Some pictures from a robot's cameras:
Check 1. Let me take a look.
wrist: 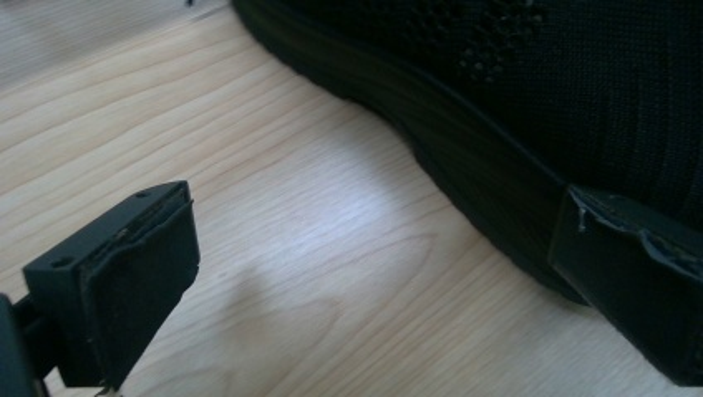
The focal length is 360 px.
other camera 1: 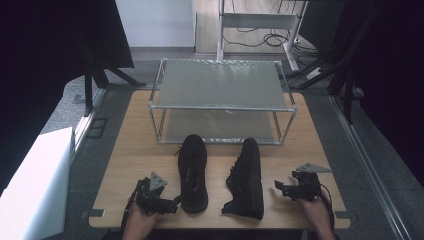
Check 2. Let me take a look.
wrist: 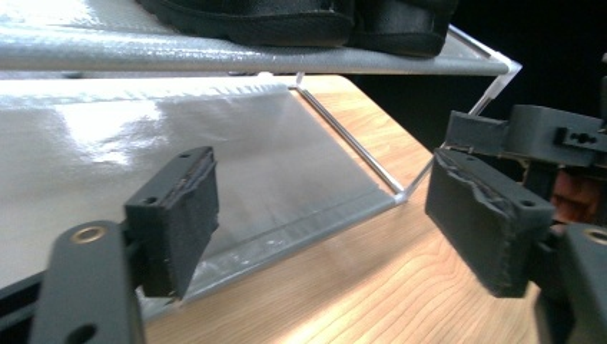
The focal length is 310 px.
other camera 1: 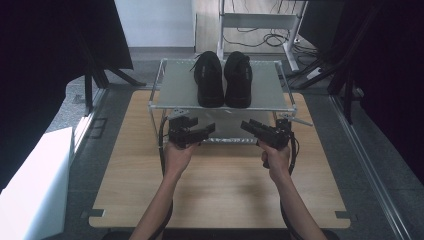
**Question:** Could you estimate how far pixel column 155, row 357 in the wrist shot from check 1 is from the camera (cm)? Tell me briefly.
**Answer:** I'd say 10.8 centimeters.

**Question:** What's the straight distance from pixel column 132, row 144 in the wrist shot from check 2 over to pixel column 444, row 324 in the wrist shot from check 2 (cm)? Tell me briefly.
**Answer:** Just about 36.1 centimeters.

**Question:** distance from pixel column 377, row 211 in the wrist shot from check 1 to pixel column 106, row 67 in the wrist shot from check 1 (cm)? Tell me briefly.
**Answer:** It comes to 13.4 centimeters.

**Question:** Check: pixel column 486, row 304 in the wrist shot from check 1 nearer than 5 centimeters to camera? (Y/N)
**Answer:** N

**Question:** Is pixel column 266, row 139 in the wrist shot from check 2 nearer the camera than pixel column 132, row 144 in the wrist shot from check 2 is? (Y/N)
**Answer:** N

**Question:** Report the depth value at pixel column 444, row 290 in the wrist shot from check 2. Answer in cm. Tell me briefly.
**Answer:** The camera is 32.8 centimeters from pixel column 444, row 290 in the wrist shot from check 2.

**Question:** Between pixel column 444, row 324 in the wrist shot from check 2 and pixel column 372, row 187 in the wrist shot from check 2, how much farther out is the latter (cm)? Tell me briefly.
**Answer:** My estimate is 11.0 centimeters.

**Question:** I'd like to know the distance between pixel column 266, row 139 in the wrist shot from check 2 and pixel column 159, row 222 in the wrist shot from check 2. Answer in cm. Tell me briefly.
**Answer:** 33.6 centimeters

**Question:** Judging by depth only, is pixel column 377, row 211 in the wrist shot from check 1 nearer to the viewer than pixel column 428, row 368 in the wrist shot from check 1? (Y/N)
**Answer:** N

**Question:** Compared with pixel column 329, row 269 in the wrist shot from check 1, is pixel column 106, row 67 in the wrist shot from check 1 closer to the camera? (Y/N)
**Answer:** N

